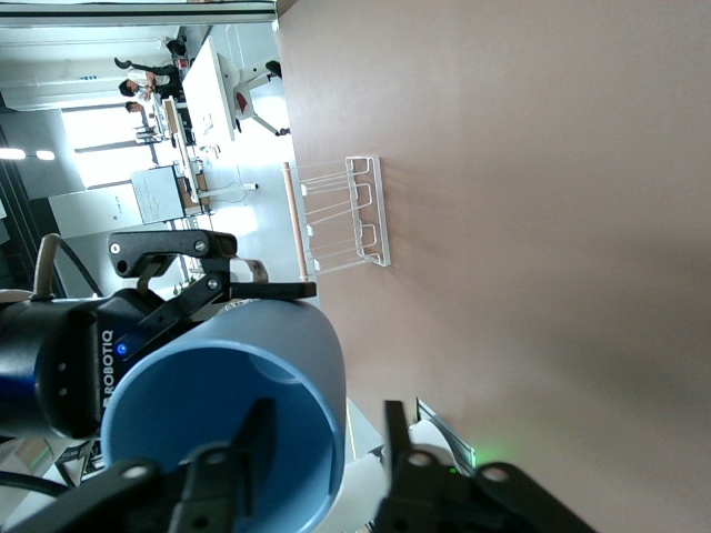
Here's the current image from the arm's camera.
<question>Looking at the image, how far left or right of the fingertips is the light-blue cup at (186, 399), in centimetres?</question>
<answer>6.4 left</answer>
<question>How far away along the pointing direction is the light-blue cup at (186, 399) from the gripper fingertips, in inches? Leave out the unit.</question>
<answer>0.9</answer>
